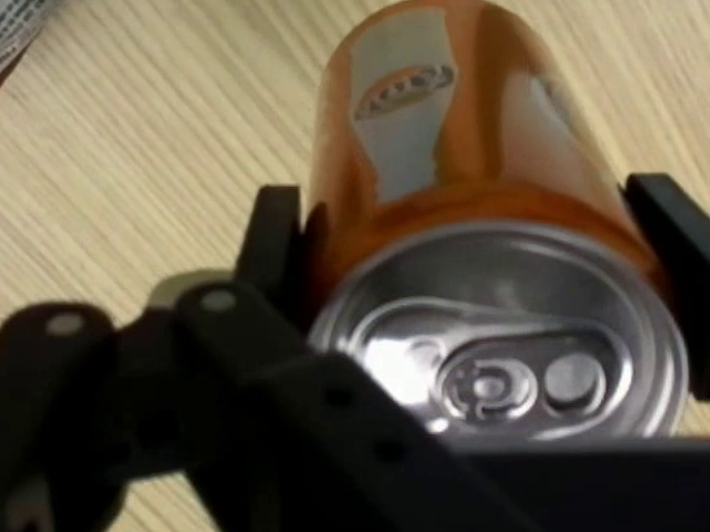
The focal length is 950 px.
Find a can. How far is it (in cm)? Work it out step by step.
Location: (483, 267)
Edge pixels: (307, 225), (629, 216)
Span in pixels = sqrt((629 - 307)**2 + (225 - 216)**2) = 322 px
Actual span ~ 4.8 cm
Depth = focal length * actual span / span in pixels = 950 * 4.8 / 322 = 14.2 cm
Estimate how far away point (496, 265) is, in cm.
12.9
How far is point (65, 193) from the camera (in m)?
0.322
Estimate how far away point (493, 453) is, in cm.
9.3
